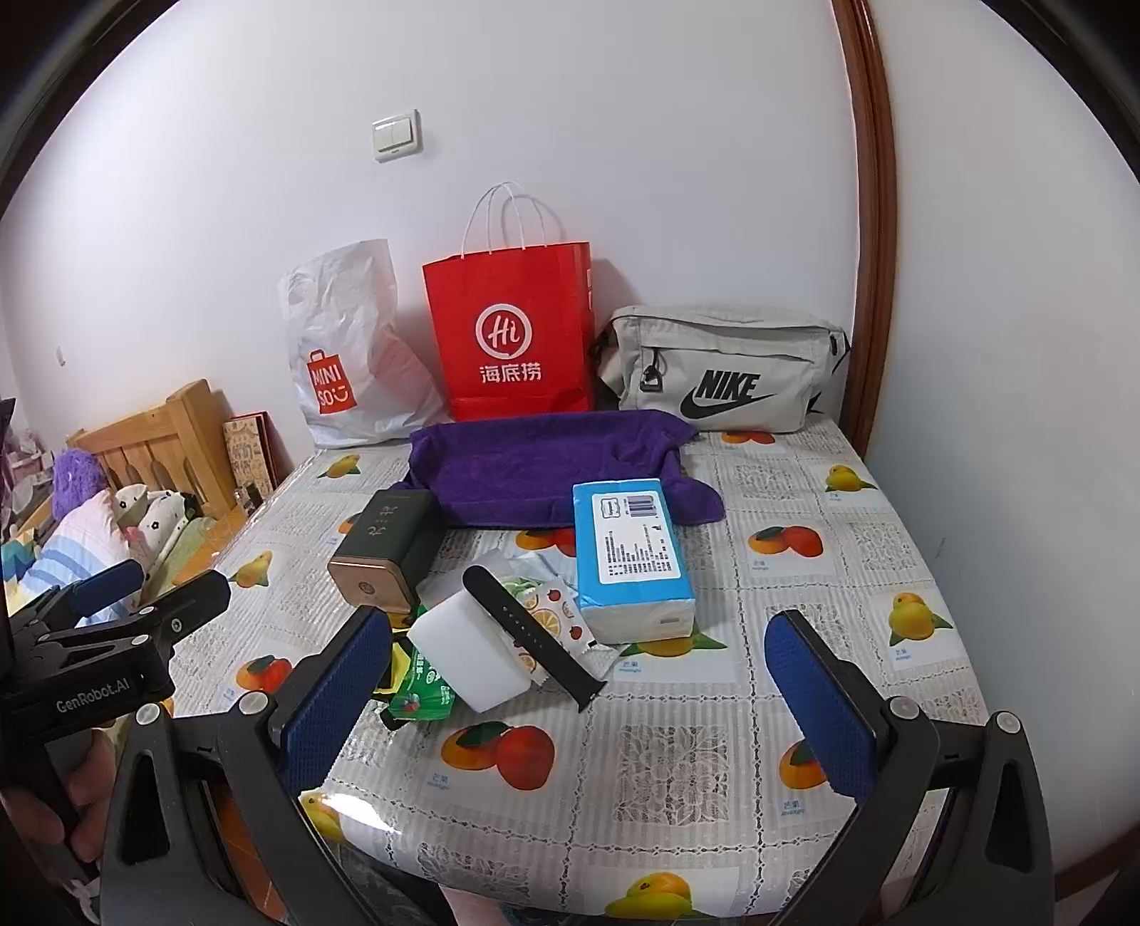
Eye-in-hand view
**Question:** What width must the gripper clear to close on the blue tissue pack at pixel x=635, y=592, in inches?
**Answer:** 3.4 in

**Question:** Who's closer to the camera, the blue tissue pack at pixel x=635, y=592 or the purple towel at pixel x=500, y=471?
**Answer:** The blue tissue pack

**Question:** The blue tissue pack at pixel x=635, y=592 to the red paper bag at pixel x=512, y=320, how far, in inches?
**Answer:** 17.3 in

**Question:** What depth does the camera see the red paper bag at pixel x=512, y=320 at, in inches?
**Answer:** 23.5 in

